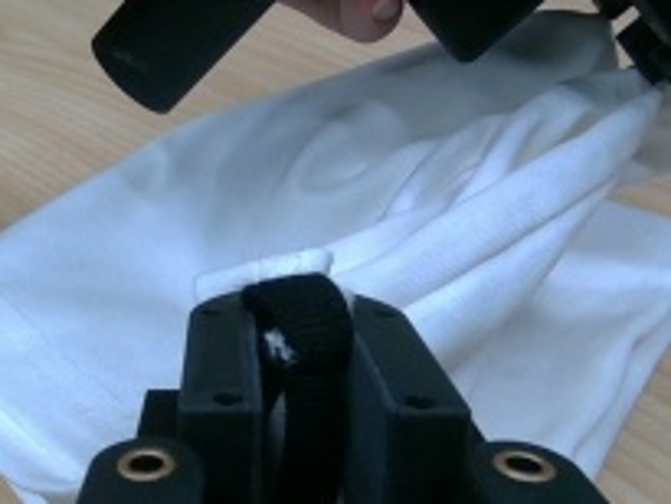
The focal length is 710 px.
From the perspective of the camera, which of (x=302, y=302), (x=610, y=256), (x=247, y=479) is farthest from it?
(x=610, y=256)

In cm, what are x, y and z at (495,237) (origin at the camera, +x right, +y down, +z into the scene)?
(3.0, -0.3, 14.3)

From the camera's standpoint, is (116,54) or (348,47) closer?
(116,54)

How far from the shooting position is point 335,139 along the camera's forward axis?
183 millimetres

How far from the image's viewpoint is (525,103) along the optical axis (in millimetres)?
172

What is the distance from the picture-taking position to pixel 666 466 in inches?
6.99

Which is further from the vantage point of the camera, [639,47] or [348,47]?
[348,47]

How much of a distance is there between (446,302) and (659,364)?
9.6cm

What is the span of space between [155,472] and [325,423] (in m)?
0.030

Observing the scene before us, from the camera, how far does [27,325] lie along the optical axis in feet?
0.548

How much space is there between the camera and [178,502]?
61mm

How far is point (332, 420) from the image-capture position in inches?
3.56

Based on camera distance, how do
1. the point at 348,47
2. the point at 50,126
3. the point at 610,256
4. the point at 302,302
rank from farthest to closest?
the point at 348,47
the point at 50,126
the point at 610,256
the point at 302,302

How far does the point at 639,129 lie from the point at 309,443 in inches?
4.65

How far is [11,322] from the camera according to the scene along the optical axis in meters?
0.166

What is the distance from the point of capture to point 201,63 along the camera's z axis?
6.31 inches

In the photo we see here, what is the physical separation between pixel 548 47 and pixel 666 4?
40 mm

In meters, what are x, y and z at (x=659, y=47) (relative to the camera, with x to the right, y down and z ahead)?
(0.064, -0.041, 0.159)

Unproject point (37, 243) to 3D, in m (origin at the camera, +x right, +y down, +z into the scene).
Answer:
(-0.082, -0.003, 0.187)

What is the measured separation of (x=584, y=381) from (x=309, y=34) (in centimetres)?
25.8

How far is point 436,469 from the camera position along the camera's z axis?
2.94 inches

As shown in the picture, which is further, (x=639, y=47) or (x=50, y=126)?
(x=50, y=126)

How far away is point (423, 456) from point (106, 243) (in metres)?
0.139
